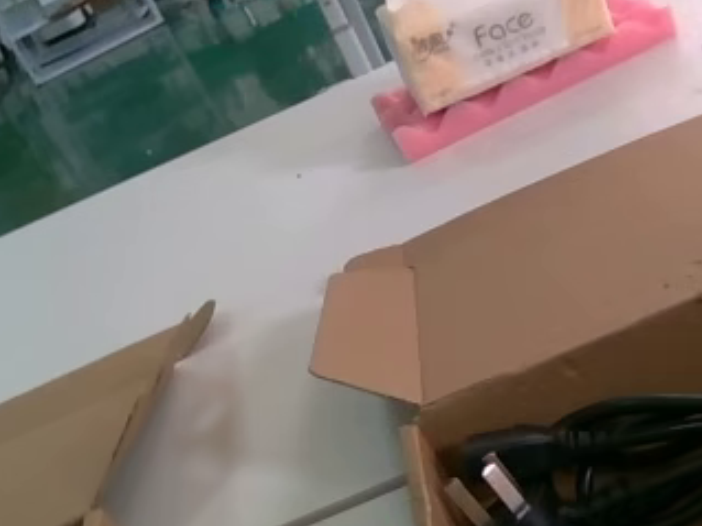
When you look at this picture and think about how far things are from the camera, which would you say is nearer, the point at <531, 214> or the point at <384, 84>? Reply in plain English.
That's the point at <531, 214>.
Of the two, the point at <458, 113> and the point at <12, 491>, which one is farther back? Reply in plain English.
It would be the point at <458, 113>.
Let me check the distance from the point at <531, 214> to the point at <458, 113>. Reply in plain English.
The distance is about 18.0cm.
Could you work out the distance between the point at <384, 84> and the point at <207, 439>? Reply in plain English.
Approximately 43.6cm.
I'd like the distance from the camera to the point at <291, 53>. Reply in plain English.
It's roughly 405.0cm from the lens.
The point at <91, 399> — depth? Reply in plain English.
Its depth is about 55.2cm.
